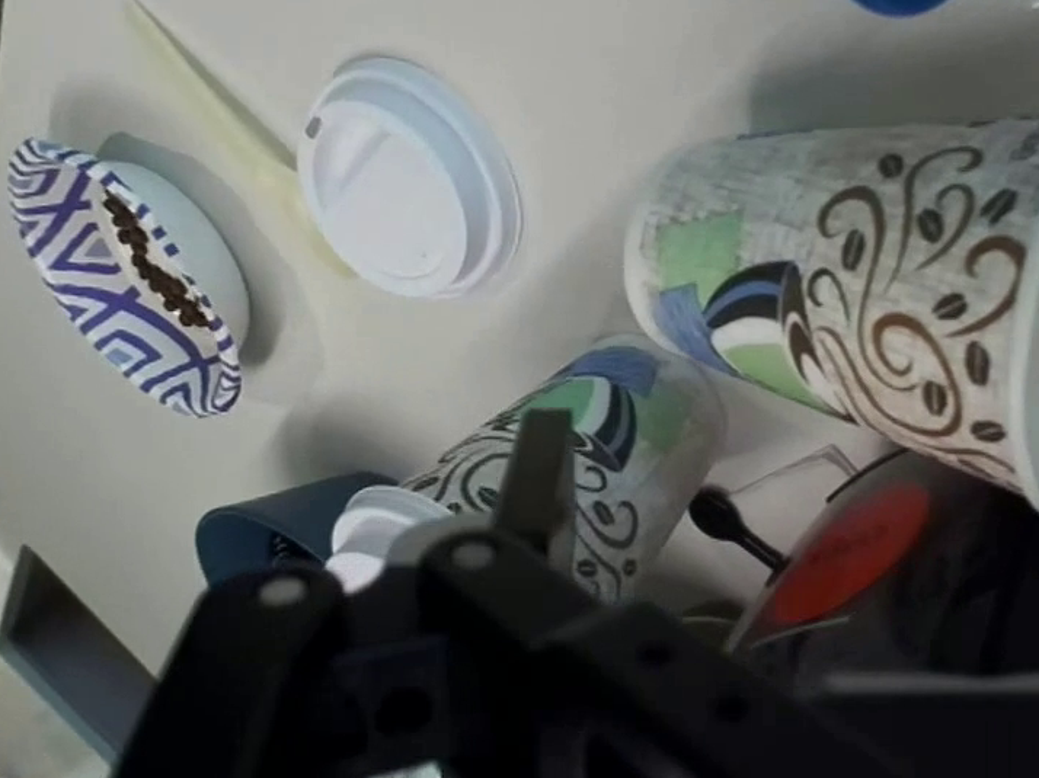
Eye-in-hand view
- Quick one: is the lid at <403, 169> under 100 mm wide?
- Yes
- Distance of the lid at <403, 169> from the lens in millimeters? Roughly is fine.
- 368 mm
